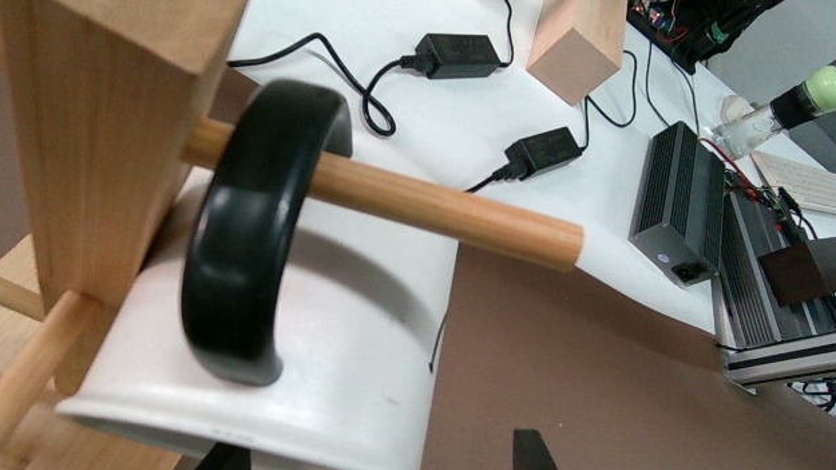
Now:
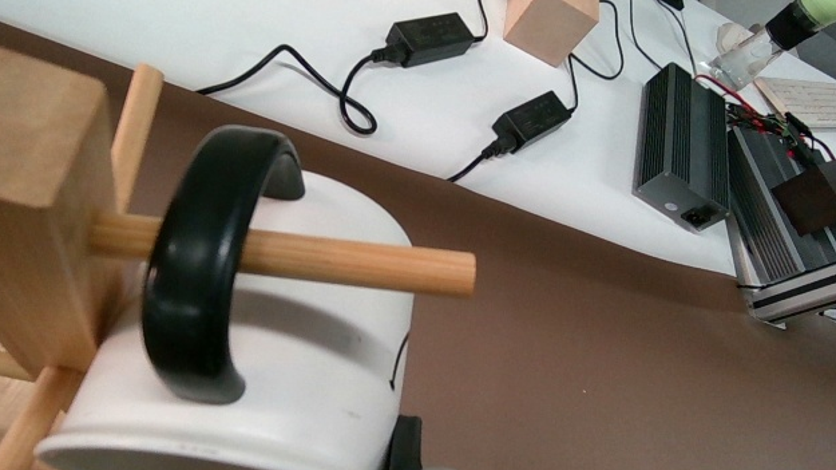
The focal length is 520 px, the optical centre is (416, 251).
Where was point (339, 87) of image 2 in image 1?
[364, 85]
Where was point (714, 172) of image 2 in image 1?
[709, 231]
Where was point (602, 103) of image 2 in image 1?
[610, 148]
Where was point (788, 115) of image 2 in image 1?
[781, 190]
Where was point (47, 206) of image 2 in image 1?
[198, 73]
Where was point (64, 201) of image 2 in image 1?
[206, 77]
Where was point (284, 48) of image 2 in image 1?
[317, 37]
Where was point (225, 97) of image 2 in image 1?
[251, 73]
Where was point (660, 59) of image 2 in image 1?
[668, 117]
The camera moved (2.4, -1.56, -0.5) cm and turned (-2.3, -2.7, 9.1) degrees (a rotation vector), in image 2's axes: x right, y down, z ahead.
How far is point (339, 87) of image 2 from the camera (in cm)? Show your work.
In image 1: (364, 85)
Lens distortion: small
Corrected for the turn = (364, 85) rotated by (2.3, 2.7, -9.1) degrees = (361, 71)
Shift in x = 361 - 339 = 22 px
Pixels from centre = 361 - 416 = -55 px
Depth = (focal length * move right - pixels from centre * move ahead) / shift = (520 * 2.4 - (-55) * (-0.5)) / 22 = (1248 - 27.5) / 22 = 1220.5 / 22 = 55.5 cm
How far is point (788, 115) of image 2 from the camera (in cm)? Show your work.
In image 1: (781, 190)
Lens distortion: small
Corrected for the turn = (781, 190) rotated by (2.3, 2.7, -9.1) degrees = (805, 105)
Shift in x = 805 - 788 = 17 px
Pixels from centre = 805 - 416 = 389 px
Depth = (focal length * move right - pixels from centre * move ahead) / shift = (520 * 2.4 - 389 * (-0.5)) / 17 = (1248 - (-194.5)) / 17 = 1442.5 / 17 = 84.9 cm
